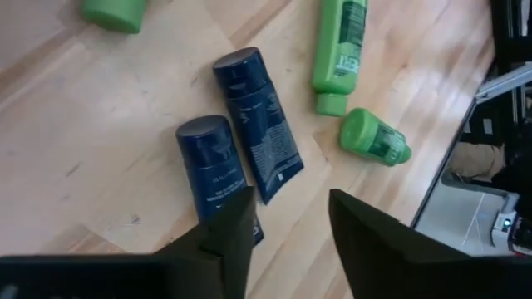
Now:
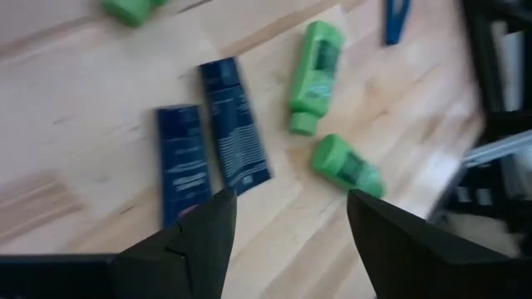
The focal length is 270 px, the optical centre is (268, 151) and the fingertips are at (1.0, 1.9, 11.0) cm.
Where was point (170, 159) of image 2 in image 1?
[208, 187]
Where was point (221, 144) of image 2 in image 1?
[254, 151]
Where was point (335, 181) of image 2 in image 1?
[364, 155]
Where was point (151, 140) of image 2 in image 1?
[177, 164]
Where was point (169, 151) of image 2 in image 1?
[206, 179]
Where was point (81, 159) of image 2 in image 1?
[108, 205]
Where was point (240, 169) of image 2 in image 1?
[273, 168]
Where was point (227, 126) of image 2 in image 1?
[259, 133]
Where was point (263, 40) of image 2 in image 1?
[275, 12]
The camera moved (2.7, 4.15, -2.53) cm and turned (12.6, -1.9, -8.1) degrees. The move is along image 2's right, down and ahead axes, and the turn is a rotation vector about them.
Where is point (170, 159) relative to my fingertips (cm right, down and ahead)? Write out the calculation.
Match in image 1: (208, 187)
Lens distortion: small
Without the rotation = (208, 187) rotated by (-12.6, 1.9, 8.1) degrees = (205, 241)
Shift in y = 241 - 159 = 82 px
Pixels from centre = 241 - 151 = 90 px
Depth = (focal length * move down - pixels from centre * move ahead) / shift = (270 * 4.15 - 90 * (-2.53)) / 82 = (1120.5 - (-227.7)) / 82 = 1348.2 / 82 = 16.4 cm
Right of the camera = (x - centre x) * depth / focal length = (170 - 268) * 16.4 / 270 = -6.0 cm
Down from the camera = (y - centre y) * depth / focal length = (159 - 151) * 16.4 / 270 = 0.5 cm
From the fingertips = (right, down, depth) - fingertips = (-6.0, 0.5, 16.4) - (1.0, 1.9, 11.0) = (-7.0, -1.4, 5.4) cm
Between the fingers? no
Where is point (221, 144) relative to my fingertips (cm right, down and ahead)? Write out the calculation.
Match in image 1: (254, 151)
Lens distortion: small
Without the rotation = (254, 151) rotated by (-12.6, 1.9, 8.1) degrees = (259, 210)
Shift in y = 210 - 144 = 66 px
Pixels from centre = 210 - 151 = 59 px
Depth = (focal length * move down - pixels from centre * move ahead) / shift = (270 * 4.15 - 59 * (-2.53)) / 66 = (1120.5 - (-149.27)) / 66 = 1269.77 / 66 = 19.2 cm
Right of the camera = (x - centre x) * depth / focal length = (221 - 268) * 19.2 / 270 = -3.3 cm
Down from the camera = (y - centre y) * depth / focal length = (144 - 151) * 19.2 / 270 = -0.5 cm
From the fingertips = (right, down, depth) - fingertips = (-3.3, -0.5, 19.2) - (1.0, 1.9, 11.0) = (-4.3, -2.4, 8.2) cm
Between the fingers? no
